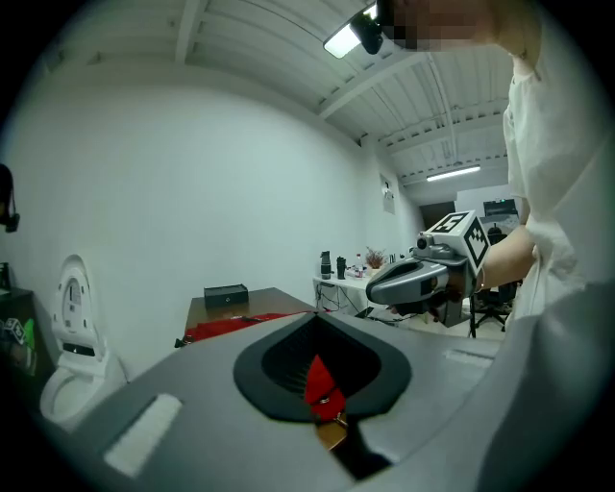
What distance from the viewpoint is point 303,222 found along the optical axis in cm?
127.7

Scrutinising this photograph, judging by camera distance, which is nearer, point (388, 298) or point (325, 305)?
point (388, 298)

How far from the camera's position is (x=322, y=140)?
4.903 feet

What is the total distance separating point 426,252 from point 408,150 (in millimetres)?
2984

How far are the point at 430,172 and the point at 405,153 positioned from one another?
4.076 ft

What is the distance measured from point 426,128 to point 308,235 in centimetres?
263.3

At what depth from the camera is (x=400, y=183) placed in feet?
10.819

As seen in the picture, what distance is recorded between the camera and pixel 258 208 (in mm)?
1027

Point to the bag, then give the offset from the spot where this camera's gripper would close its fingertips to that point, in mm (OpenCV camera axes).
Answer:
(240, 325), offset (-170, 136, 185)

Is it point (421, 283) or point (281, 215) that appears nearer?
point (421, 283)

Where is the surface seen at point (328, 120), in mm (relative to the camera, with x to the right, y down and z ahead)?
(246, -1692, 1616)

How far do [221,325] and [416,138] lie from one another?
3245mm

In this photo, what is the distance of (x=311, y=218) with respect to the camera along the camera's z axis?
1.341 metres

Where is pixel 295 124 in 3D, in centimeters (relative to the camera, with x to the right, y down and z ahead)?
(-15.2, -125.5, 125.6)

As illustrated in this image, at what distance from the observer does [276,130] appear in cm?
111.8

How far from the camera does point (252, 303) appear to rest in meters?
0.751

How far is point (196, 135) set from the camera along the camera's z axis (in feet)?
2.324

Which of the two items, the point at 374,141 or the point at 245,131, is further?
the point at 374,141
